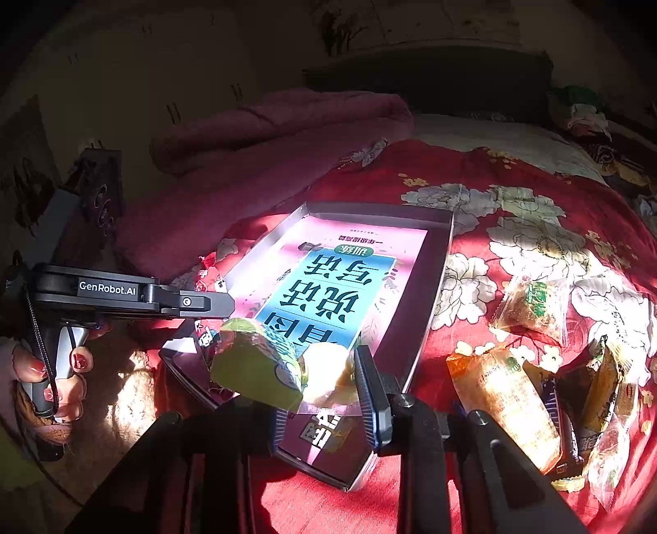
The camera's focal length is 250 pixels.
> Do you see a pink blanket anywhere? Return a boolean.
true
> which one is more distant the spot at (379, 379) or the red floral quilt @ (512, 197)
red floral quilt @ (512, 197)
